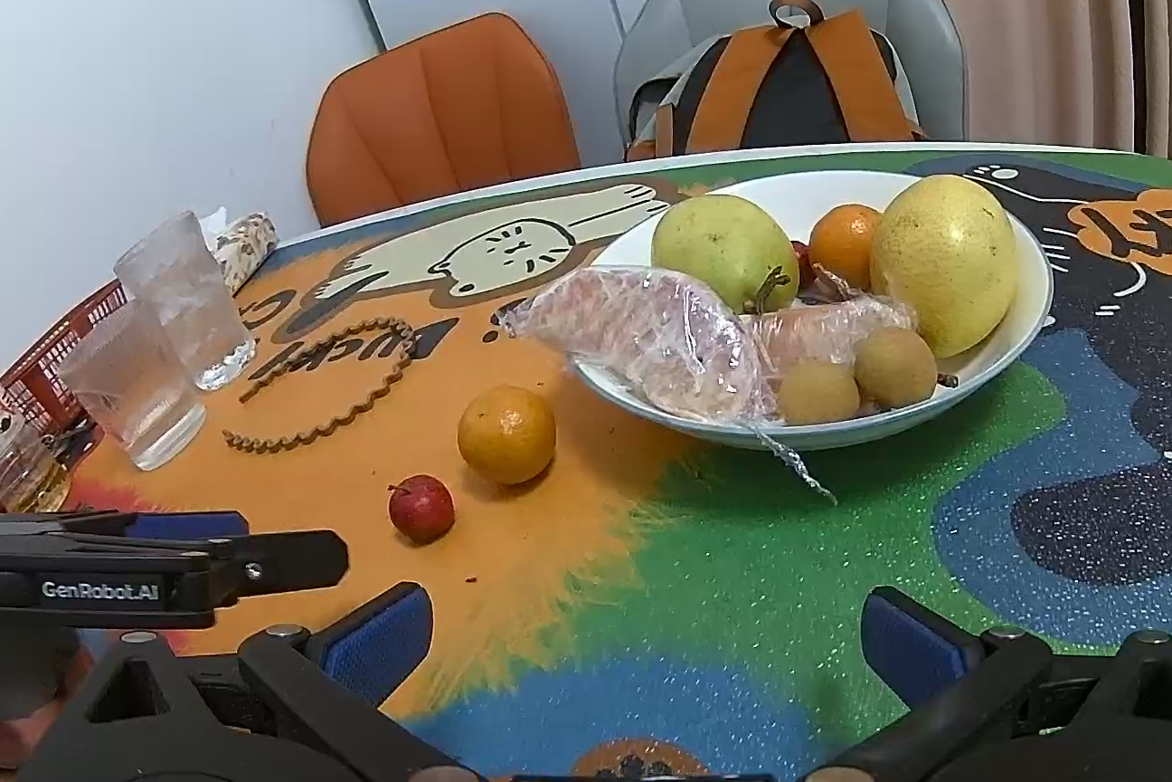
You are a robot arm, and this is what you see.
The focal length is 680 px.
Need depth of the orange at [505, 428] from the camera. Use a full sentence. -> In this image, the depth of the orange at [505, 428] is roughly 25.2cm.
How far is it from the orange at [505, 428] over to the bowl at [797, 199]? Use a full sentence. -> The actual distance between the orange at [505, 428] and the bowl at [797, 199] is close to 19.9cm.
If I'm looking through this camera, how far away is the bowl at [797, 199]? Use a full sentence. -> The camera depth at the bowl at [797, 199] is 33.7cm.
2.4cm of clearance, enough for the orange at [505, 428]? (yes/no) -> No.
